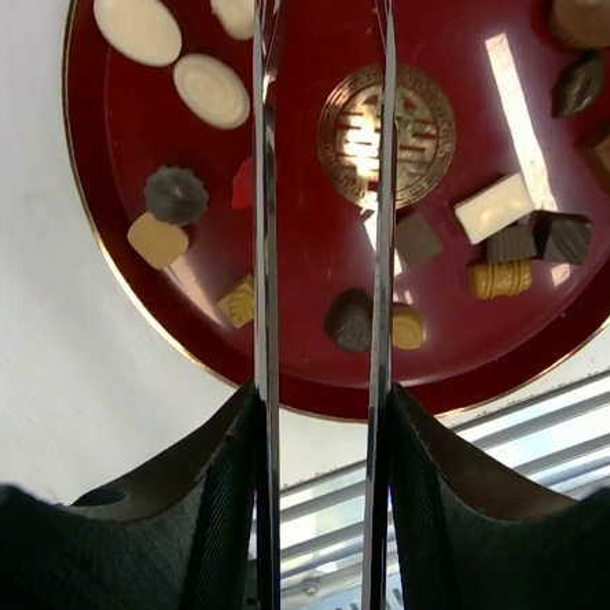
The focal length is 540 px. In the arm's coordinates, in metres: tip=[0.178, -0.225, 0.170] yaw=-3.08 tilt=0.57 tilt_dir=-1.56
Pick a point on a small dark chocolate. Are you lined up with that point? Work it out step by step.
Small dark chocolate: at (562, 234)
Spot straight below the gripper: (315, 280)
Gap right in the image ≈ 0.128 m
Gap up in the image ≈ 0.027 m
Image right, in the arm's axes = (cos(yaw), sin(yaw)) = (cos(-3.08), sin(-3.08)) = (-0.998, -0.062)
Image up, in the arm's axes = (-sin(yaw), cos(yaw)) = (0.062, -0.998)
Move = gap right × image right + gap up × image up = 0.128 × (-0.998, -0.062) + 0.027 × (0.062, -0.998) = (-0.126, -0.035) m
Goal = tip + move = (0.178, -0.225) + (-0.126, -0.035) = (0.052, -0.260) m
Distance to move = √((-0.126)² + (-0.035)²) = 0.131 m
Lined up (within 0.02 m)? 0.131 ≥ 0.02, so no
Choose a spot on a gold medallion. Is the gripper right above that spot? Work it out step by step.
Gold medallion: at (349, 131)
Spot straight below the gripper: (315, 280)
Gap right in the image ≈ 0.018 m
Gap up in the image ≈ 0.077 m
Image right, in the arm's axes = (cos(yaw), sin(yaw)) = (cos(-3.08), sin(-3.08)) = (-0.998, -0.062)
Image up, in the arm's axes = (-sin(yaw), cos(yaw)) = (0.062, -0.998)
Move = gap right × image right + gap up × image up = 0.018 × (-0.998, -0.062) + 0.077 × (0.062, -0.998) = (-0.013, -0.078) m
Goal = tip + move = (0.178, -0.225) + (-0.013, -0.078) = (0.165, -0.303) m
Distance to move = √((-0.013)² + (-0.078)²) = 0.079 m
Lined up (within 0.02 m)? 0.079 ≥ 0.02, so no
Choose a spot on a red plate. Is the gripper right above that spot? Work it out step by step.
Red plate: at (484, 55)
Spot straight below the gripper: (315, 280)
Gap right in the image ≈ 0.083 m
Gap up in the image ≈ 0.112 m
Image right, in the arm's axes = (cos(yaw), sin(yaw)) = (cos(-3.08), sin(-3.08)) = (-0.998, -0.062)
Image up, in the arm's axes = (-sin(yaw), cos(yaw)) = (0.062, -0.998)
Move = gap right × image right + gap up × image up = 0.083 × (-0.998, -0.062) + 0.112 × (0.062, -0.998) = (-0.076, -0.117) m
Goal = tip + move = (0.178, -0.225) + (-0.076, -0.117) = (0.102, -0.342) m
Distance to move = √((-0.076)² + (-0.117)²) = 0.140 m
Lined up (within 0.02 m)? 0.140 ≥ 0.02, so no
